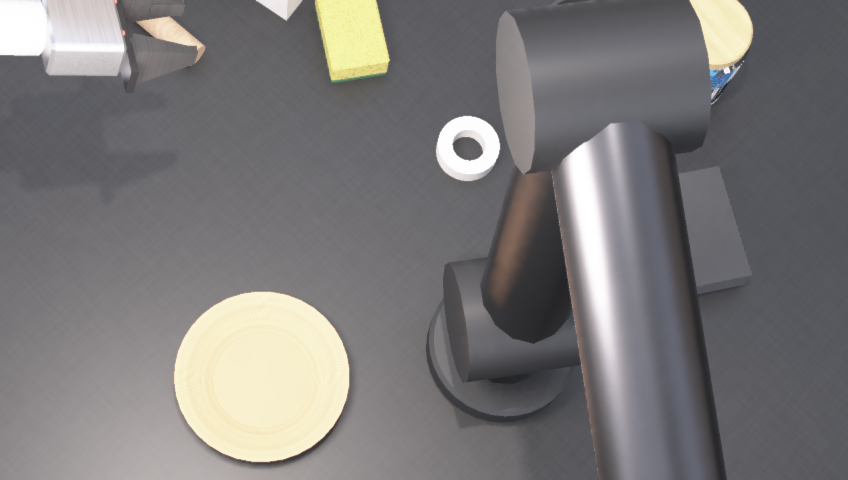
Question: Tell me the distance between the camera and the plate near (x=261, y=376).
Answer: 152cm

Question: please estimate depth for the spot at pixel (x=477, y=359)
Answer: 138cm

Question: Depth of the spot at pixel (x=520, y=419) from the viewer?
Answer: 153cm

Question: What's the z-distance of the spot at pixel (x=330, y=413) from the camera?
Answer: 150cm

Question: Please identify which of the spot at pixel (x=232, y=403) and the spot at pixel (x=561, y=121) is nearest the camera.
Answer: the spot at pixel (x=561, y=121)

